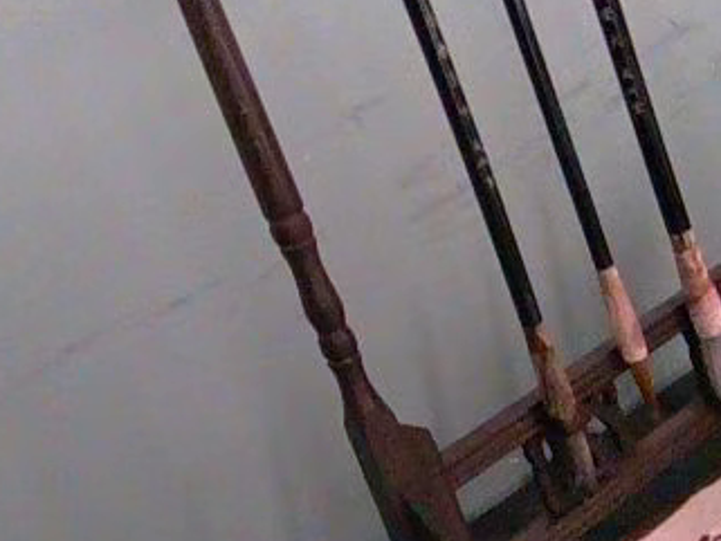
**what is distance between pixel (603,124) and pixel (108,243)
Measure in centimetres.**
Around 26.2 cm

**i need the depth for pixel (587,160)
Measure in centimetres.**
Around 47.3 cm

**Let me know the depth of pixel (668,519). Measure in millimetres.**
Around 309 mm

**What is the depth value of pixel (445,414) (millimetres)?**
Around 454 mm

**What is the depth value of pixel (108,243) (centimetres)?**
Around 36.9 cm

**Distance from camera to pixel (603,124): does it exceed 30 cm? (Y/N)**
Y

